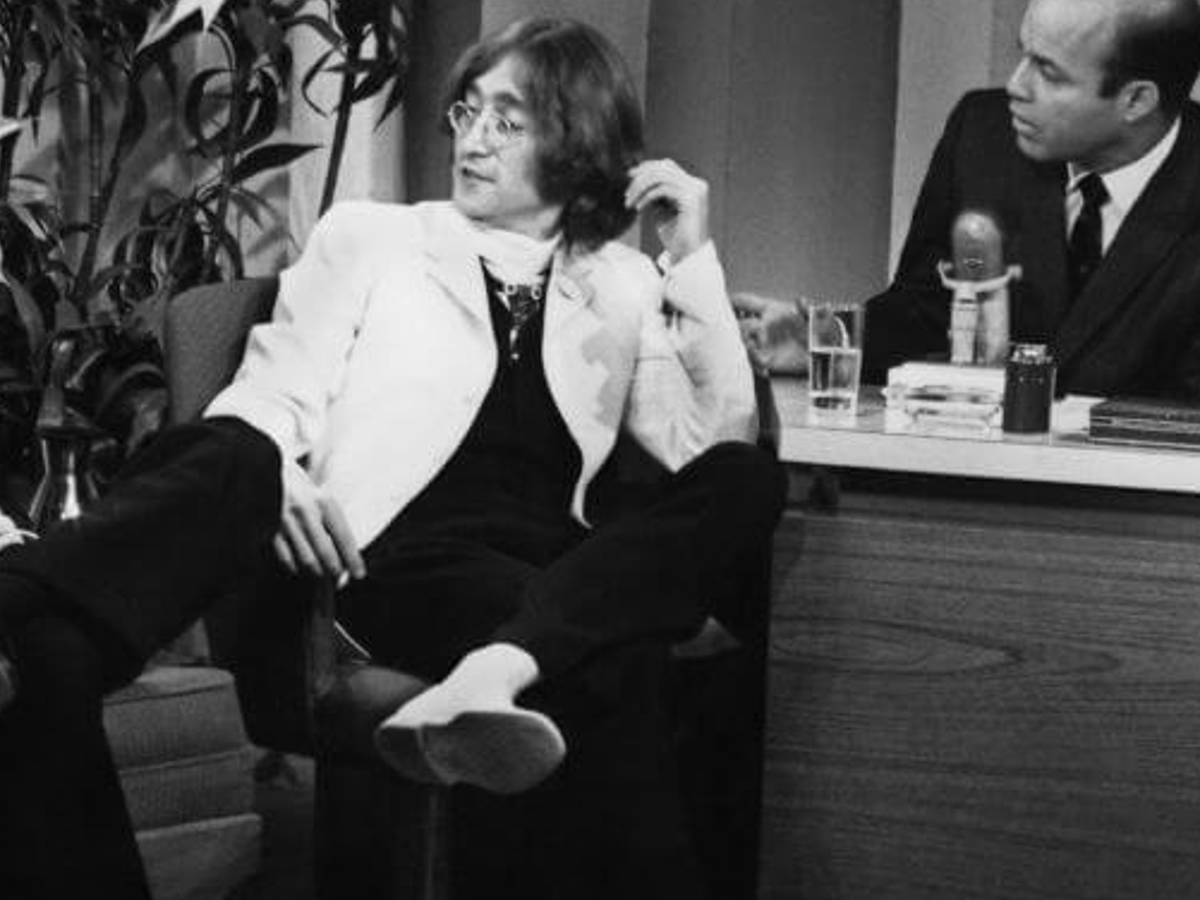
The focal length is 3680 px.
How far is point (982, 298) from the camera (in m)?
4.20
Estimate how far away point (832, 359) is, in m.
4.20
